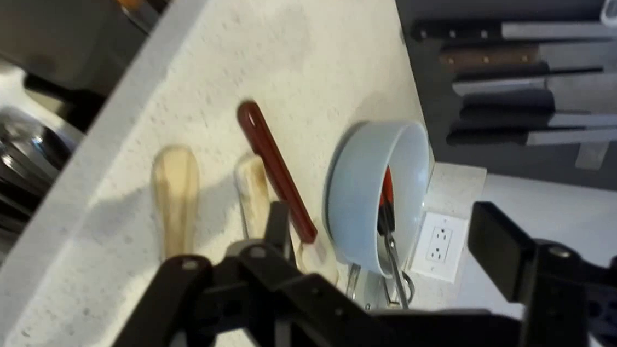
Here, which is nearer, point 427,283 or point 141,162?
point 141,162

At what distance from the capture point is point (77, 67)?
30.4 centimetres

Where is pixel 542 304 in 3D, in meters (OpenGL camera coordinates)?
(0.052, -0.029, -0.089)

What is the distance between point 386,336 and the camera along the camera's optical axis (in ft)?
0.251

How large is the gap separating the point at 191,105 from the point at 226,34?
2.26 inches

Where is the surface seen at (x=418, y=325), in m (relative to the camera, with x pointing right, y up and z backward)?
(0.025, -0.034, -0.091)

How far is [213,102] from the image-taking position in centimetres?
26.9

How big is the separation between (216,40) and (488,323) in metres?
0.231

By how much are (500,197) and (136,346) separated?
101.9 centimetres

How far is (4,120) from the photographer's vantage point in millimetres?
264

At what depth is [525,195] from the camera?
3.137 feet

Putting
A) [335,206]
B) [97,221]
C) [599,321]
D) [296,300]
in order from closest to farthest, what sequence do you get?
[296,300] < [599,321] < [97,221] < [335,206]

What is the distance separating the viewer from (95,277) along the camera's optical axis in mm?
211

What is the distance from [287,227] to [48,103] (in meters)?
0.250

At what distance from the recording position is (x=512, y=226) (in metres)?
0.137

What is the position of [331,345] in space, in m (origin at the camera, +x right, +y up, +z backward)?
(0.004, -0.033, -0.077)

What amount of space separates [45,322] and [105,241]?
0.148 feet

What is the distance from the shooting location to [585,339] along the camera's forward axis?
7.8cm

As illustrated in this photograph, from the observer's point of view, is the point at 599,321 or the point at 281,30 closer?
the point at 599,321

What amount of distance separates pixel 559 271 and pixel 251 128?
0.753 ft

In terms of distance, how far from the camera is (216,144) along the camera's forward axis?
0.278m

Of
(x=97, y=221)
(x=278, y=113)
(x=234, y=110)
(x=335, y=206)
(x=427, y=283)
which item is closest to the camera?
(x=97, y=221)

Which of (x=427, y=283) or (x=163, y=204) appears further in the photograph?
(x=427, y=283)
